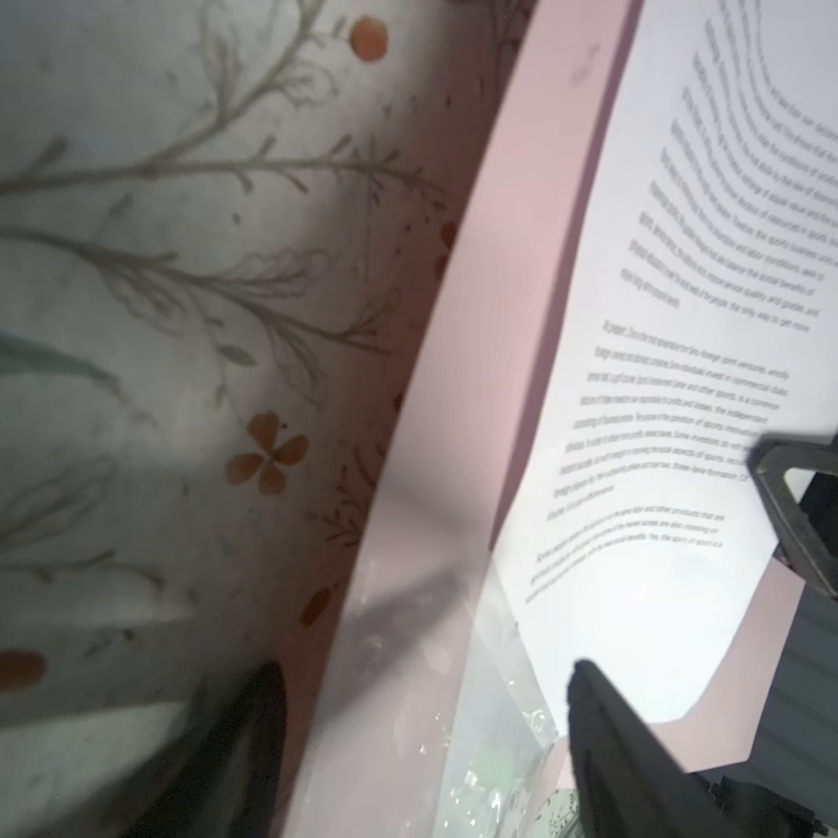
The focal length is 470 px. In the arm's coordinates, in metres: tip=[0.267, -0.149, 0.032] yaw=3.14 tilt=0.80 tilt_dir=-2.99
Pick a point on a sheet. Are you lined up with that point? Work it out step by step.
Sheet: pixel (783, 117)
Spot straight below the gripper: (349, 630)
Offset right in the image ≈ 0.147 m
Offset up in the image ≈ 0.112 m
Image right, in the arm's axes = (cos(yaw), sin(yaw)) = (cos(3.14), sin(3.14)) = (-1.000, 0.002)
Image up, in the arm's axes = (-sin(yaw), cos(yaw)) = (-0.002, -1.000)
Move = offset right × image right + offset up × image up = 0.147 × (-1.000, 0.002) + 0.112 × (-0.002, -1.000) = (-0.147, -0.112) m
New position = tip + move = (0.267, -0.149) + (-0.147, -0.112) = (0.120, -0.261) m
Distance to move = √((-0.147)² + (-0.112)²) = 0.185 m
Lined up (within 0.02 m)? 0.185 ≥ 0.02, so no
